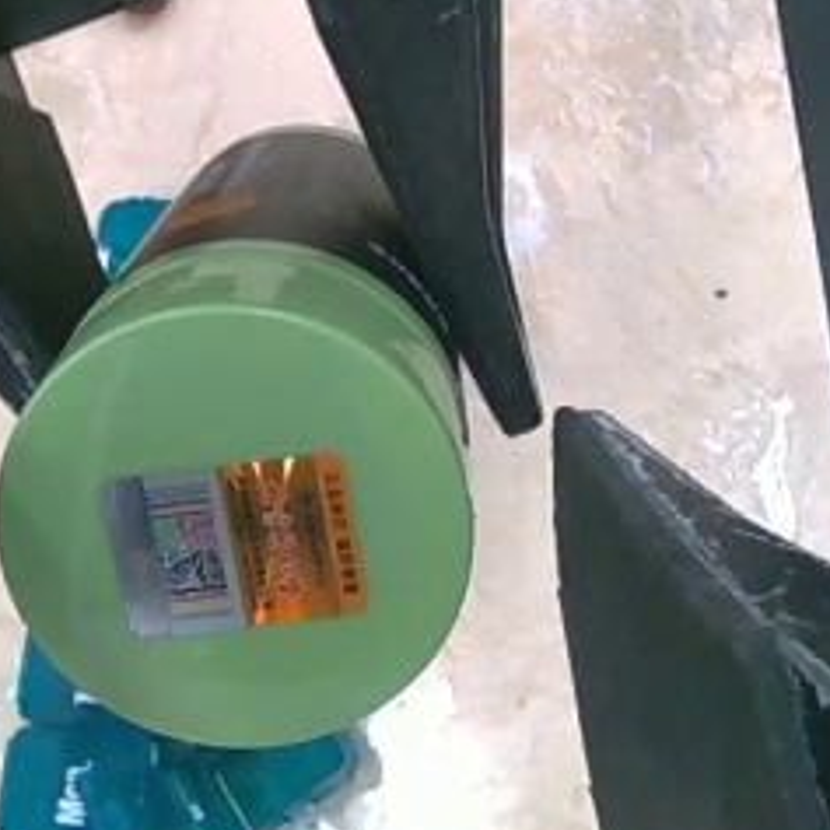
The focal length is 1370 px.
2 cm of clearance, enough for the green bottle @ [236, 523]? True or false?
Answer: false
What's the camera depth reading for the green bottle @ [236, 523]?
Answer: about 14 cm
